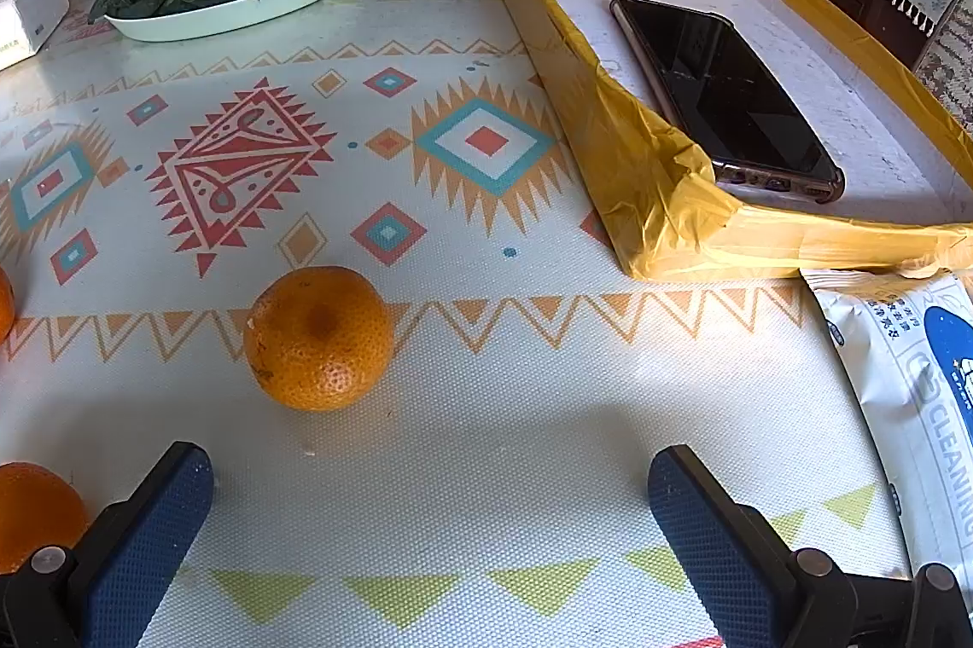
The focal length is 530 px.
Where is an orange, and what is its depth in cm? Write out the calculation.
Position in the image: (317, 333)
Endpoints: (252, 372), (385, 306)
Span in pixels = √((385 - 252)² + (372 - 306)²) = 148 px
Real span ≈ 3.1 cm
Depth = focal length · real span / span in pixels = 530 · 3.1 / 148 = 11.1 cm
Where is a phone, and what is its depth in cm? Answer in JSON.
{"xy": [715, 87], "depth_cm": 19.1}
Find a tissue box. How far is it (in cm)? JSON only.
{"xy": [22, 10], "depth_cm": 23.7}
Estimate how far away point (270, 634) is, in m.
0.09
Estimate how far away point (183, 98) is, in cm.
20.8
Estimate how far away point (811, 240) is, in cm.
11.4
